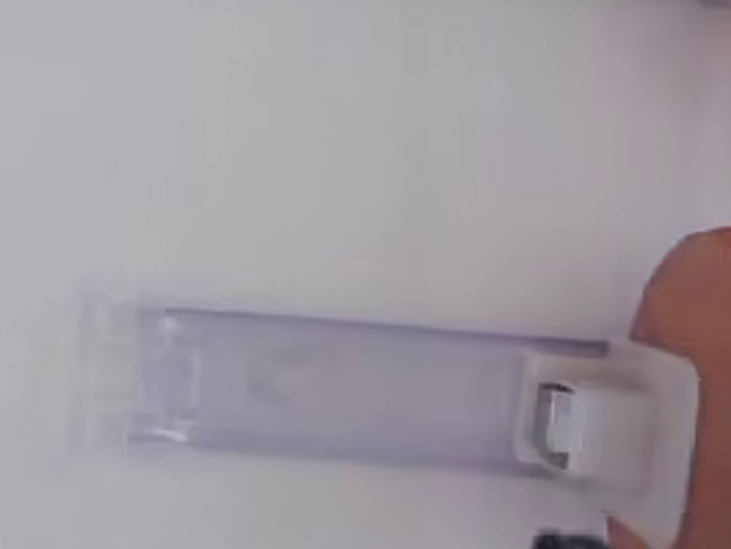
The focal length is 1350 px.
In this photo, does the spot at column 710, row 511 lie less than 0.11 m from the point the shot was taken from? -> no
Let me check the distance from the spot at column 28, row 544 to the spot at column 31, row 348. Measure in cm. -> 4.6 cm
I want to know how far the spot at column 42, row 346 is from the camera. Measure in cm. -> 31.1 cm
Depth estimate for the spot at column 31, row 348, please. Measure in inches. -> 12.2 in
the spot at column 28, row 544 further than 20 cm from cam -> yes
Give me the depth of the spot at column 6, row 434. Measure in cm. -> 31.1 cm
